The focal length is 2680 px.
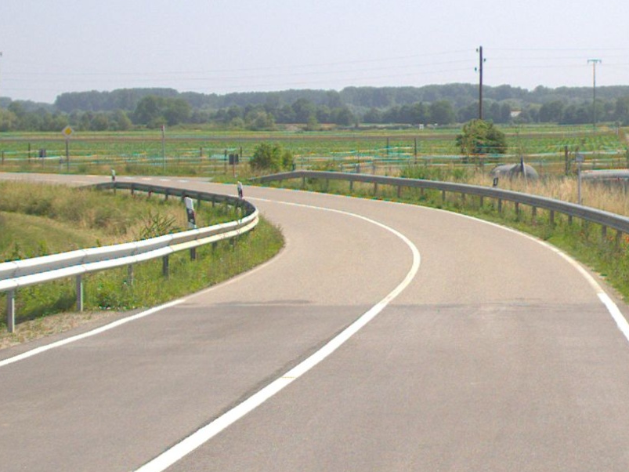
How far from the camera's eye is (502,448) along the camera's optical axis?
16.0 m

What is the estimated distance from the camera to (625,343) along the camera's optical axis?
1052 inches

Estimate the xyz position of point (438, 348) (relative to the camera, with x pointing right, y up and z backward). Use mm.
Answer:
(1186, -1067, -25686)

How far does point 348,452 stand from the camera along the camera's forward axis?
15621mm

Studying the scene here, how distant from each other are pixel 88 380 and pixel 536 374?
3.71 meters

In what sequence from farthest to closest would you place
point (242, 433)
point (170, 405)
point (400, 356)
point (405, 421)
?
point (400, 356) → point (170, 405) → point (405, 421) → point (242, 433)

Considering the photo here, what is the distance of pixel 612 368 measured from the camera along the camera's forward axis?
23186 millimetres

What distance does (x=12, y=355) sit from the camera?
25771 millimetres

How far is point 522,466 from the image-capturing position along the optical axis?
49.3 feet

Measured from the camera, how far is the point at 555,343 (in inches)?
1045

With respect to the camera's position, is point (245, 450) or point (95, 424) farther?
point (95, 424)

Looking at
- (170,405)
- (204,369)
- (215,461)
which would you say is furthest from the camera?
(204,369)

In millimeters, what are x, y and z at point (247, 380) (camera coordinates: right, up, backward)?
(-526, -1140, -21315)

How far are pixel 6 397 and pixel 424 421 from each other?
159 inches

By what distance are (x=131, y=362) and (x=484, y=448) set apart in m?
8.64

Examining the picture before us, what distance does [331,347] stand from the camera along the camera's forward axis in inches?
1004

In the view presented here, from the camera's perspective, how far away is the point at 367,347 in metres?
25.6

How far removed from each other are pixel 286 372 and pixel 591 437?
220 inches

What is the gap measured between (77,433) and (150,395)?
2.97m

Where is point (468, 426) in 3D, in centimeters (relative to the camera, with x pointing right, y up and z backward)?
(101, -124, -1757)

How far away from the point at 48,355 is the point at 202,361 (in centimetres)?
237

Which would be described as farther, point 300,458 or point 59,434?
point 59,434

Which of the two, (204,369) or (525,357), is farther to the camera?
(525,357)
